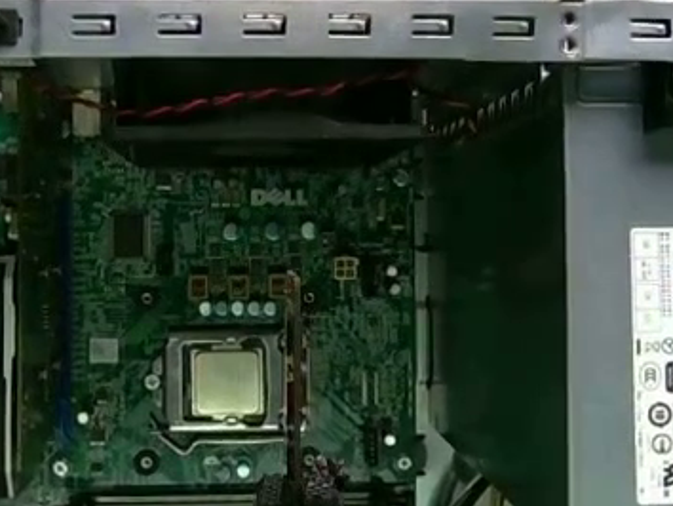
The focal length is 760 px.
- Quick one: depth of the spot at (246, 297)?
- ~34.2 cm
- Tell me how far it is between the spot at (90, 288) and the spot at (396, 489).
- ~17.0 cm
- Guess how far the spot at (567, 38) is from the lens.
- ~20.6 cm
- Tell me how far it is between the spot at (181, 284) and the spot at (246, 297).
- ~3.1 cm
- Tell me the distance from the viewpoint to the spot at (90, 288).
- ~33.9 cm
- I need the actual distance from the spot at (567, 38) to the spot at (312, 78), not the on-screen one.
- ~6.9 cm
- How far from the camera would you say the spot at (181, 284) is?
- ~34.5 cm
